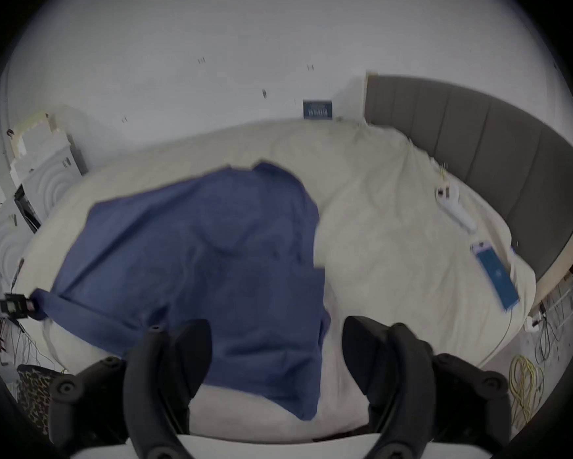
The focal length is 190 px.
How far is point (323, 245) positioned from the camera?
27.0cm

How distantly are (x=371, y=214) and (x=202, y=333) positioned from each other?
0.308 m

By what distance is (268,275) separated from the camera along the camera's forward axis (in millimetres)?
227

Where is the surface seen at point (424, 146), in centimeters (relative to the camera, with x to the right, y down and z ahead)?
(47.1, -28.3, 48.4)

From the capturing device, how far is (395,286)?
213mm

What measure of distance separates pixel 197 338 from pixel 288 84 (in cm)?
119.0

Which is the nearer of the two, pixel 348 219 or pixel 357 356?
pixel 357 356

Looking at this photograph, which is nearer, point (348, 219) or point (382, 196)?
point (348, 219)

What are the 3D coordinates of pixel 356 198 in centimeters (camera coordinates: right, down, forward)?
(13.3, -5.9, 33.8)

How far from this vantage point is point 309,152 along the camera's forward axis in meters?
0.508

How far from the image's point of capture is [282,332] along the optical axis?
0.559 ft

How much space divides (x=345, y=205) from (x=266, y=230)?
0.492 feet

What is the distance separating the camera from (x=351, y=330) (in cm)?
9.8

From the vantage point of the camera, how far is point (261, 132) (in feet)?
2.380

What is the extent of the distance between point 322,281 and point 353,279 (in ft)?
0.141

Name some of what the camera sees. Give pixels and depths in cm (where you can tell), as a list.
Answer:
- shirt (203, 255): 25.4 cm
- grey headboard (476, 153)
- phone (494, 276)

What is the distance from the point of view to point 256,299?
0.203 meters

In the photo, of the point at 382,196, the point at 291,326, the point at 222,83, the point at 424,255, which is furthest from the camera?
the point at 222,83
